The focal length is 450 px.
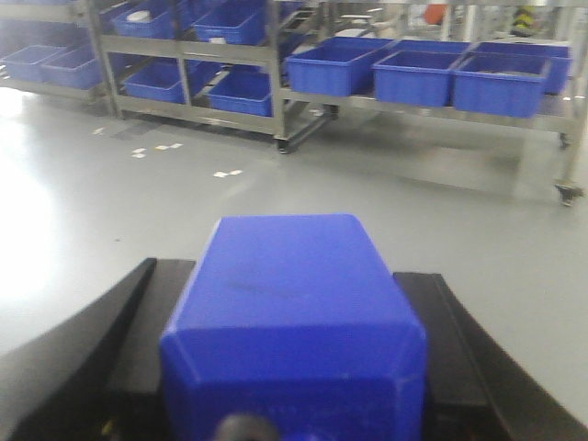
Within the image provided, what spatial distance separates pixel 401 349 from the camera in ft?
0.25

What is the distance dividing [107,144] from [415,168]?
1.90 m

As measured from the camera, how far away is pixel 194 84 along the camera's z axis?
9.657 feet

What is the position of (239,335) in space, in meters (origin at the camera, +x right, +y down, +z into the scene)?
(-0.007, 0.023, 0.078)

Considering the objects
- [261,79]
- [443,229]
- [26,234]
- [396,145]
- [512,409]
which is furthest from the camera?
[261,79]

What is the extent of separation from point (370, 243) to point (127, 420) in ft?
0.22

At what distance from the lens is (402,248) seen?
5.870ft

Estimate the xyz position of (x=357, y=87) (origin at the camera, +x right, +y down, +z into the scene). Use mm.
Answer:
(393, -572, 2305)

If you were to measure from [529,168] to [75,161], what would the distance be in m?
2.49

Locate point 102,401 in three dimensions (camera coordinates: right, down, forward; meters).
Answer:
(-0.031, 0.035, 0.079)

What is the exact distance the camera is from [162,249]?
1915mm

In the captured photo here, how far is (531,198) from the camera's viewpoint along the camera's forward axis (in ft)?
6.49

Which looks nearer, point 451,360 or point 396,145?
point 451,360

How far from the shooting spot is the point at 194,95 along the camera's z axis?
2.94 meters

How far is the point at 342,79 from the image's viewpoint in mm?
2217

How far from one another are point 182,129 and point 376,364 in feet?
10.19

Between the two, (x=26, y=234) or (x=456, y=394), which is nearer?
(x=456, y=394)

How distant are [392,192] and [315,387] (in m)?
2.16

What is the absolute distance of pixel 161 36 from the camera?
2.80 m

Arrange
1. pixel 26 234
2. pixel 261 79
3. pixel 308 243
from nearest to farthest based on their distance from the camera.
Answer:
pixel 308 243 → pixel 26 234 → pixel 261 79

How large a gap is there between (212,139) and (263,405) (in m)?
2.89

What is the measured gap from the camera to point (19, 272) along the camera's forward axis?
1831 mm

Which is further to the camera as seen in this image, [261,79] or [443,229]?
[261,79]
